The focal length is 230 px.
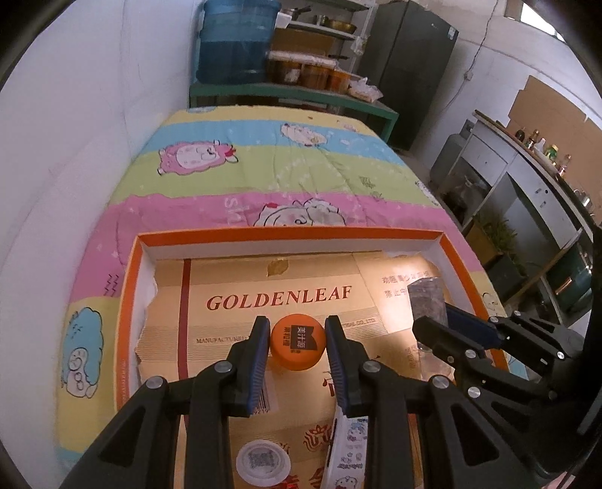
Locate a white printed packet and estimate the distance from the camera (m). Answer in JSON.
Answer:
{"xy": [350, 448], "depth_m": 0.103}

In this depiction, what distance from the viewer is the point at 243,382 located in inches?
2.90

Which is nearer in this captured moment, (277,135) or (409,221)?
(409,221)

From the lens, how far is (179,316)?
5.70 inches

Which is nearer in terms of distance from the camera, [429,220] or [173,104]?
[429,220]

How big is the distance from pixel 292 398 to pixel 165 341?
90 mm

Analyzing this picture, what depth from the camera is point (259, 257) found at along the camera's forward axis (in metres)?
0.190

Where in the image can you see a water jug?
[237,41]

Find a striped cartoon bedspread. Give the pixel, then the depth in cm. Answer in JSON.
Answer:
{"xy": [263, 169], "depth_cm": 27.9}

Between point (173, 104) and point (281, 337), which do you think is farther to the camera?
point (173, 104)

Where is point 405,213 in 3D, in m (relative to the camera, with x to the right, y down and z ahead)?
(0.147, -0.067, 0.287)

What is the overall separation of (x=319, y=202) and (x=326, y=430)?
0.727 ft

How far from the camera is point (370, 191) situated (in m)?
0.299

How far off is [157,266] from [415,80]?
85.27 inches

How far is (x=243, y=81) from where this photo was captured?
593 millimetres

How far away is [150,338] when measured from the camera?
0.127 meters

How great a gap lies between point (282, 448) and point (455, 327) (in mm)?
140

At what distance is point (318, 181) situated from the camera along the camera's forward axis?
0.934 ft

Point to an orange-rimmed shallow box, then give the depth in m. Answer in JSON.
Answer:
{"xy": [286, 234], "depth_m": 0.181}

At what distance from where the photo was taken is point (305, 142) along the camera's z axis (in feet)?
1.176

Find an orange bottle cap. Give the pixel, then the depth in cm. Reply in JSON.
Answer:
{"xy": [297, 342], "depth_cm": 11.3}

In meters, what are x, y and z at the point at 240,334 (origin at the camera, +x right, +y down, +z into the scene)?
(-0.038, 0.048, 0.147)

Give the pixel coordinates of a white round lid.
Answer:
[263,461]
